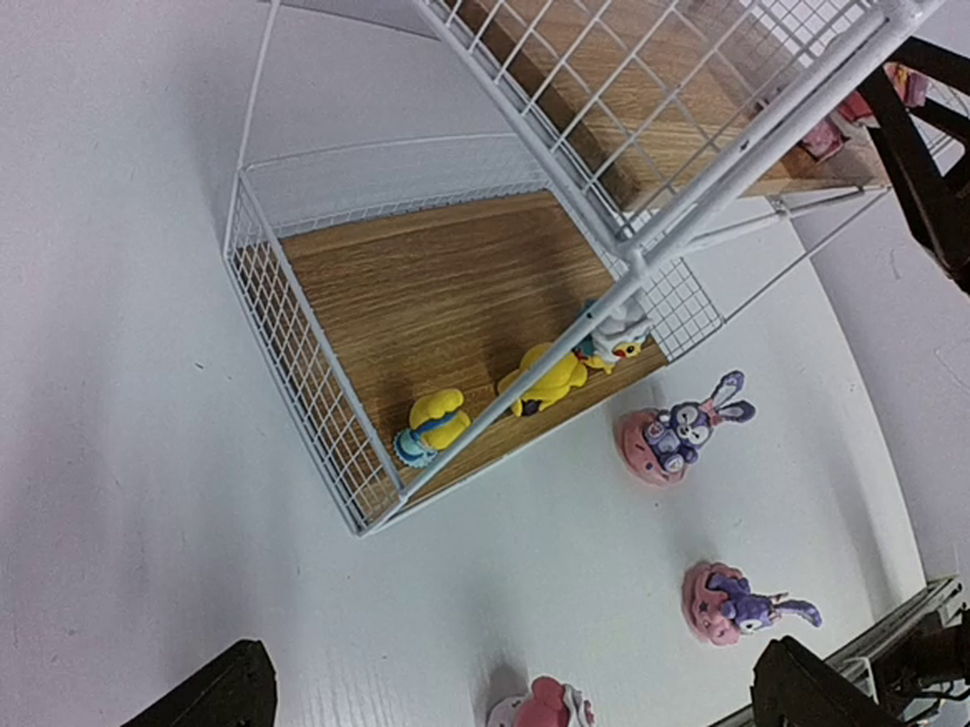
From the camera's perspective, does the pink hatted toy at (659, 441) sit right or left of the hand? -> Right.
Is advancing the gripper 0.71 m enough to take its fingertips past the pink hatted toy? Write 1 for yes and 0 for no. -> 1
